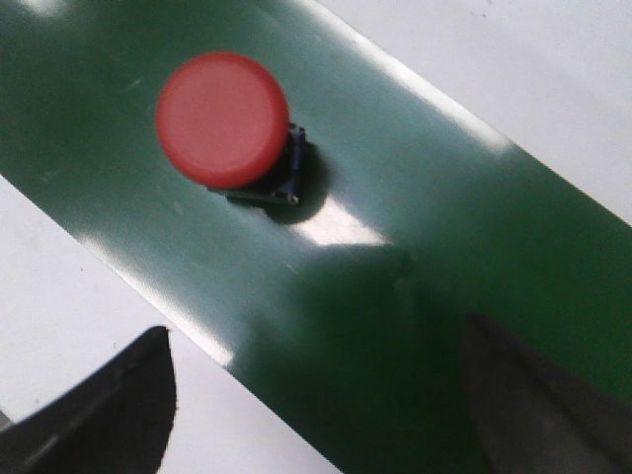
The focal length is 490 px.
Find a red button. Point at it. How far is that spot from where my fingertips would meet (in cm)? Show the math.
Where the fingertips would meet: at (325, 359), depth ≈ 11.7 cm
Red button: at (222, 116), depth ≈ 11.0 cm
Forward = object depth − fingertip depth = 11.0 − 11.7 = -0.7 cm
Right of the fingertips ≈ -2.3 cm
Down from the fingertips ≈ -5.7 cm
Straight-line distance = √(forward² + right² + down²) = √((-0.7)² + (-2.3)² + (-5.7)²) = 6.2 cm
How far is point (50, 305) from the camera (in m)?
0.286
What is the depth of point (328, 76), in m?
0.210
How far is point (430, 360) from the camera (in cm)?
19.7
